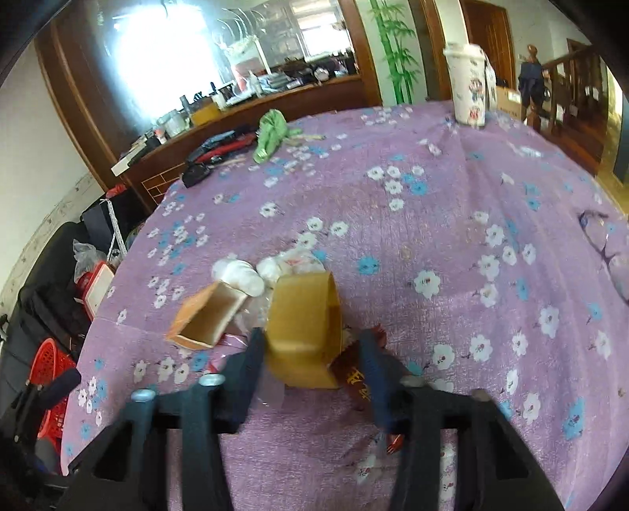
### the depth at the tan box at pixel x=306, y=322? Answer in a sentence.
The tan box at pixel x=306, y=322 appears at a camera distance of 11.3cm.

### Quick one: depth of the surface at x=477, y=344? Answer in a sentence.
The distance between the camera and the surface at x=477, y=344 comes out to 13.5cm.

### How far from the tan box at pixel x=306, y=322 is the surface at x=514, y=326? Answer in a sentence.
From the surface at x=514, y=326 to the tan box at pixel x=306, y=322 it is 15.7cm.

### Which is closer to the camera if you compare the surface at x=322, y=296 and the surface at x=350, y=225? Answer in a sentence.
For the surface at x=322, y=296 versus the surface at x=350, y=225, closer to the camera is the surface at x=322, y=296.

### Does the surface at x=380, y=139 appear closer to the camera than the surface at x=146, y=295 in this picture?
No

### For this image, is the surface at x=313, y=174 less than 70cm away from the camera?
Yes

